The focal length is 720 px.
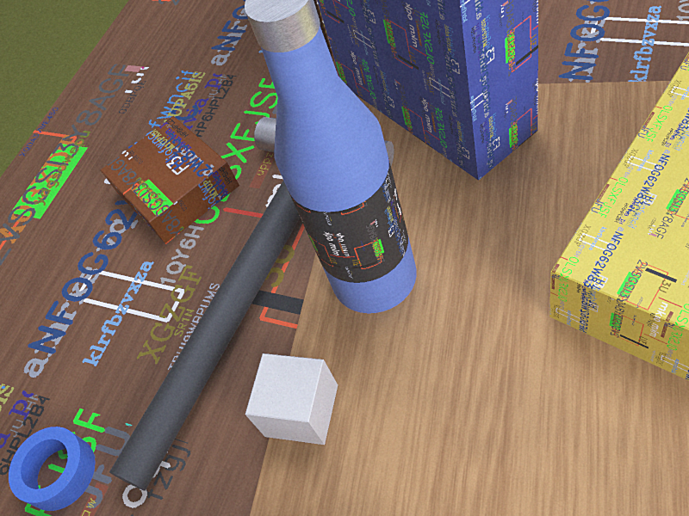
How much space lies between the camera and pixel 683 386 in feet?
1.36

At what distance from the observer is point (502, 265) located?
0.48 metres

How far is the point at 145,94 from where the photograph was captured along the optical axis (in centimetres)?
66.8

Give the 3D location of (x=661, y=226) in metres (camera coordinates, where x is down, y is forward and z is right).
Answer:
(-0.018, 0.412, 0.181)

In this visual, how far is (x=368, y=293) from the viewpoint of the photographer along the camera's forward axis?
0.47 m

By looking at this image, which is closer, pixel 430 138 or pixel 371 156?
pixel 371 156

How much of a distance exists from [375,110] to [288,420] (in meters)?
0.28

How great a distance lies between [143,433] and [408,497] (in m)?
0.17

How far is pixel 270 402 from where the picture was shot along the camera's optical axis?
1.387 feet

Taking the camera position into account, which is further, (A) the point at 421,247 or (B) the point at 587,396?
(A) the point at 421,247

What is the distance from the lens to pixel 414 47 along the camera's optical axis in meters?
0.47

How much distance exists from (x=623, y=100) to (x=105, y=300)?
416 mm

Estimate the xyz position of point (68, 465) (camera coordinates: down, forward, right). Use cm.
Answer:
(13.0, 45.3, -17.3)

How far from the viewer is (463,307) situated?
474 mm

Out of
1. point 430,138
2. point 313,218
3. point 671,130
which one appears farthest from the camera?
point 430,138

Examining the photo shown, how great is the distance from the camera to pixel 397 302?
48.4 cm

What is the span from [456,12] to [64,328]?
1.169 feet

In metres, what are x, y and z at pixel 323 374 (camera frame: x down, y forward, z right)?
(0.070, 0.433, -0.013)

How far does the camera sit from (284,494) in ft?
1.42

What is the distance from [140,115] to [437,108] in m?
0.29

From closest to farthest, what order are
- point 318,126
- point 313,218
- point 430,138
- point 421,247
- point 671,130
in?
point 318,126 → point 313,218 → point 671,130 → point 421,247 → point 430,138

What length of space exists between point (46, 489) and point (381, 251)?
0.25 m
